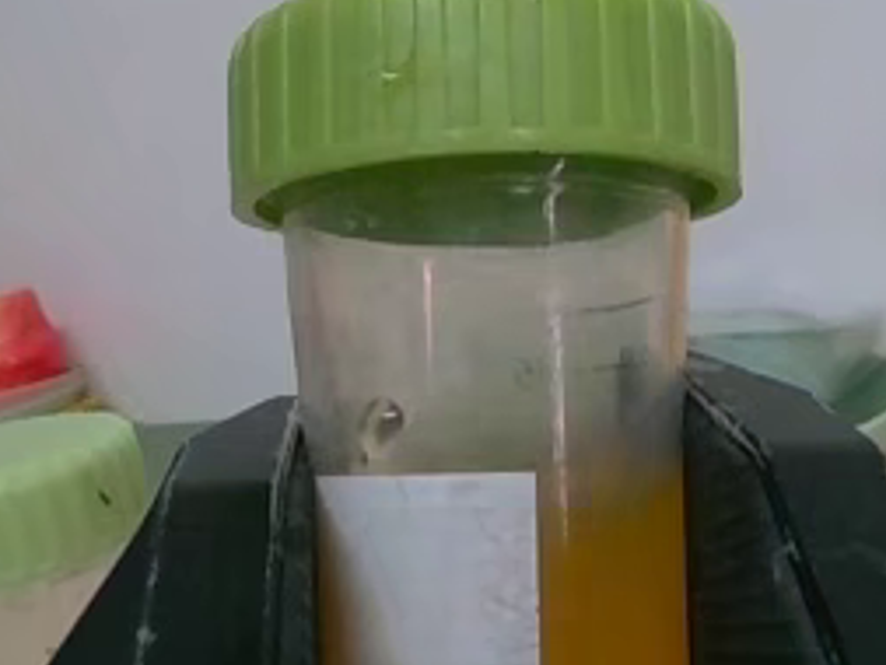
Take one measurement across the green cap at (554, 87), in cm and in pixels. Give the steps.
Physical span: about 3.2 cm
Opposite edges: (227, 96), (735, 83)
Apparent span = sqrt((735 - 227)^2 + (96 - 83)^2) = 508 px
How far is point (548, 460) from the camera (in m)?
0.081
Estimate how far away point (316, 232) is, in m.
0.086
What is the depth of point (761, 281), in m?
0.532
